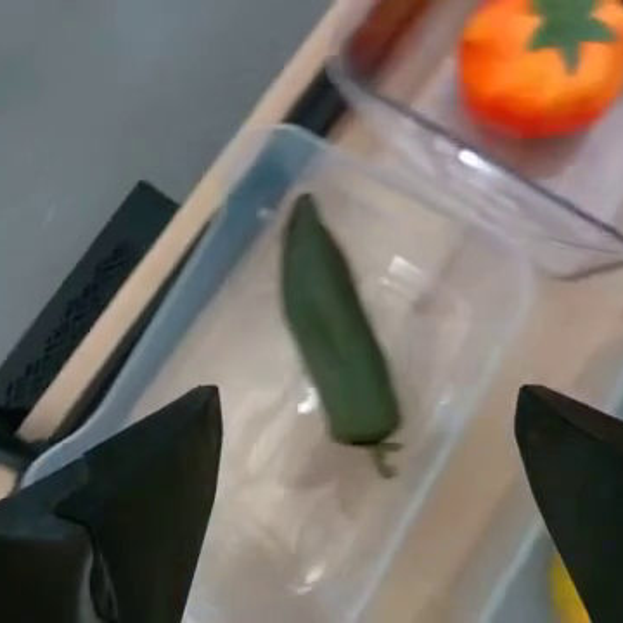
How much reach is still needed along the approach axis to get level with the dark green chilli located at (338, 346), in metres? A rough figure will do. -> 0.15m in the pointing direction.
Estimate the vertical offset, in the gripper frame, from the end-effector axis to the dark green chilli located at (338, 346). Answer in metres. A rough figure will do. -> It's 0.05m down in the gripper's frame.
